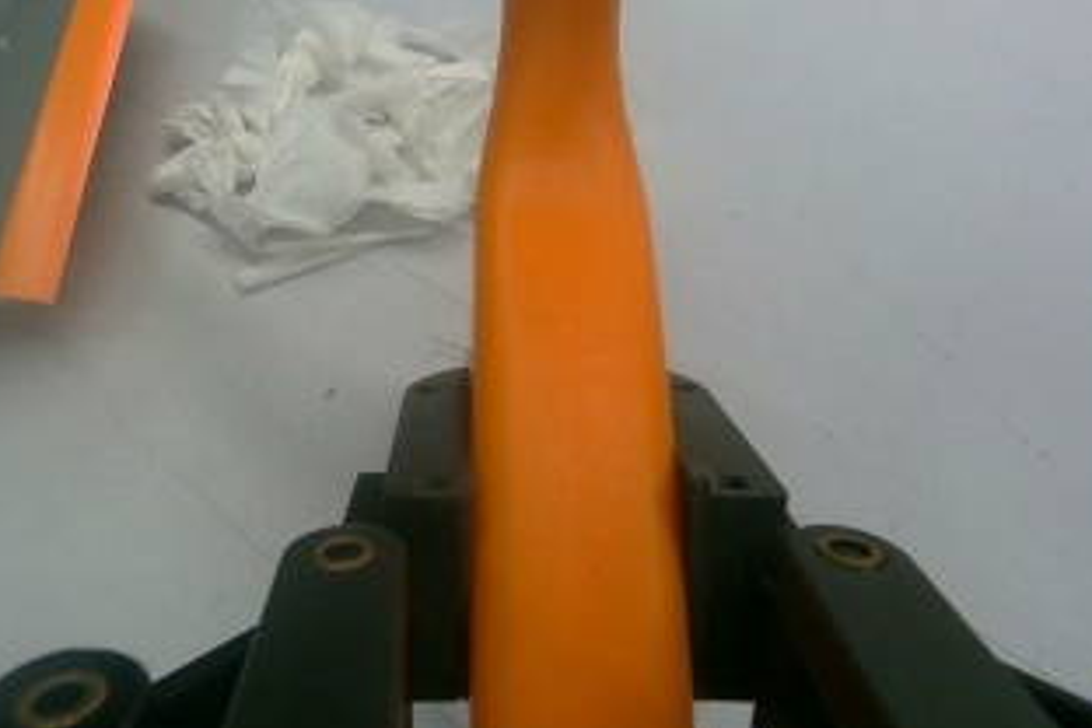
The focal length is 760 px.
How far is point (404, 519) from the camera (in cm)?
7.7
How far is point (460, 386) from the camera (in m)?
0.11
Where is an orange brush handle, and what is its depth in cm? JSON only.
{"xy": [582, 694], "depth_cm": 7.3}
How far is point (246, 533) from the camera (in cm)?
19.5
